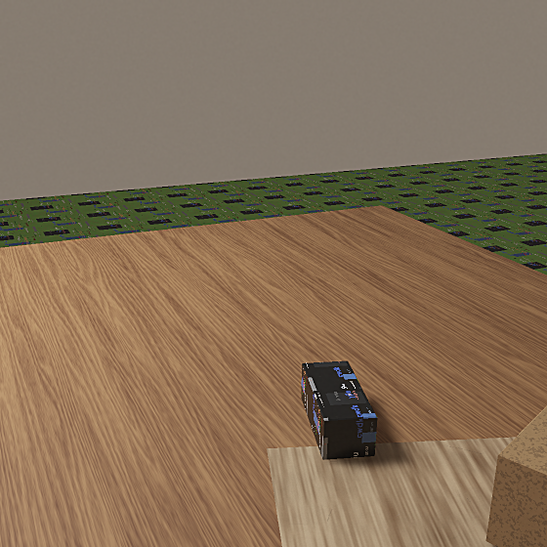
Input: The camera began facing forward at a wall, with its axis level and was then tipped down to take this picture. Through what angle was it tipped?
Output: 20°
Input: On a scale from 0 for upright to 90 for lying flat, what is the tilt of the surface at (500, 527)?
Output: 0°
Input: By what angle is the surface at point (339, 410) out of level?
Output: 0°
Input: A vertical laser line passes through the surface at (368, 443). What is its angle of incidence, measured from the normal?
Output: 90°
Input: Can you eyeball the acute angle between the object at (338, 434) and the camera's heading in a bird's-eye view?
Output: 8°
